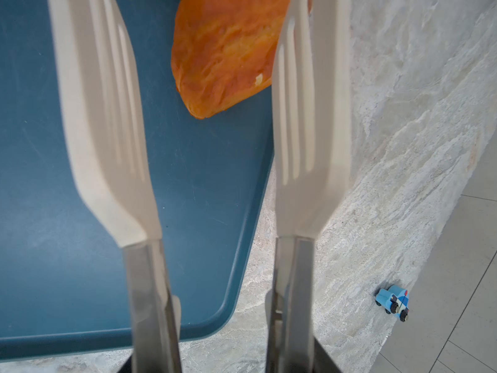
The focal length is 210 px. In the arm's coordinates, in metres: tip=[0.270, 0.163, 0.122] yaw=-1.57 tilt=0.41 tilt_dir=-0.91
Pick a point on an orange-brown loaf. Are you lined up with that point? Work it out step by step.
Orange-brown loaf: pixel (226, 34)
Where the gripper would land: (185, 235)
Gap right in the picture: about 0.023 m
Gap up in the picture: about 0.135 m
Picture right, in the arm's axes = (cos(yaw), sin(yaw)) = (cos(-1.57), sin(-1.57)) = (0.001, -1.000)
Picture up, in the arm's axes = (-sin(yaw), cos(yaw)) = (1.000, 0.001)
Move = gap right * picture right + gap up * picture up = 0.023 * (0.001, -1.000) + 0.135 * (1.000, 0.001) = (0.135, -0.023) m
Goal = tip + move = (0.270, 0.163) + (0.135, -0.023) = (0.405, 0.140) m
Length of the move = sqrt(0.135^2 + (-0.023)^2) = 0.137 m
Lined up (within 0.02 m)? 0.137 >= 0.02, so no
